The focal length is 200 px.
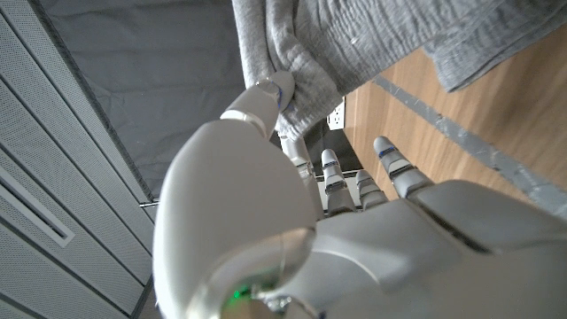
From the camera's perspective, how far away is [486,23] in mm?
152

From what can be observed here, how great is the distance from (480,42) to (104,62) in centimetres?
83.8

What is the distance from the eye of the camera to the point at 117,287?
1317 mm

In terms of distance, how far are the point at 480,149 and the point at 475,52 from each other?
7.9 cm

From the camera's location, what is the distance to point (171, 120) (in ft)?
2.21

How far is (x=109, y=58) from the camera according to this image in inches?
22.84

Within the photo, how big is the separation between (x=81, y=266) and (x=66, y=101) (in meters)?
0.86

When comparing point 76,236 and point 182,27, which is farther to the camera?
point 76,236

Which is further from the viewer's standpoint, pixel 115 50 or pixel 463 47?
pixel 115 50

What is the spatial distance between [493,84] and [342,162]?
24.18 inches

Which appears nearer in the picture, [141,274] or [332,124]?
[332,124]

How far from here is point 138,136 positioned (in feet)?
2.28

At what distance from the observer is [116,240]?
132.6cm

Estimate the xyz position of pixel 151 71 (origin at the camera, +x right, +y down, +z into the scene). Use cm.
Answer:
(-40.4, -27.4, 60.0)

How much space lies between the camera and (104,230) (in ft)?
4.14

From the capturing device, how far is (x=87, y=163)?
3.844ft

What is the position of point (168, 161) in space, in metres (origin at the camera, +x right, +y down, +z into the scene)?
(-0.438, -0.025, 0.745)
